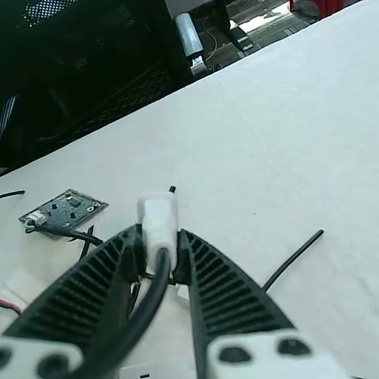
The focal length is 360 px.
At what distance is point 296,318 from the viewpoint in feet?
0.79

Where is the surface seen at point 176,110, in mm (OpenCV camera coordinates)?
(-15, -94, 425)

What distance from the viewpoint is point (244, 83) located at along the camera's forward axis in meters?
0.41

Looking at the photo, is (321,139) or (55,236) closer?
(321,139)

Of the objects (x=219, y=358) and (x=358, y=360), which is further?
(x=358, y=360)

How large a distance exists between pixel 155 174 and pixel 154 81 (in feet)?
1.18

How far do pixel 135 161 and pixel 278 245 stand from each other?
0.618ft

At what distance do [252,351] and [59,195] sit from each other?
363 millimetres

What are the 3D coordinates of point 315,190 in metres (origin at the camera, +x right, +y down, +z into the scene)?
(0.103, 0.000, 0.296)

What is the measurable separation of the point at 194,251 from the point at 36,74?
1.934 ft

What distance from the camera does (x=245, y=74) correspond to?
1.387ft

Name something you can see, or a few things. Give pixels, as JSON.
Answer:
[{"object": "black lead", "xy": [161, 272]}]

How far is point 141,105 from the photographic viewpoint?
0.69 metres

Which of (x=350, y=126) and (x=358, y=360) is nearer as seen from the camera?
(x=358, y=360)

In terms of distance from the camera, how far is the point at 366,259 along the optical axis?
0.25 meters

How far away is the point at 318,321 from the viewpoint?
0.24 meters

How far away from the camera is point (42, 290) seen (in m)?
0.33

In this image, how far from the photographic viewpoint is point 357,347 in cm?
22.0
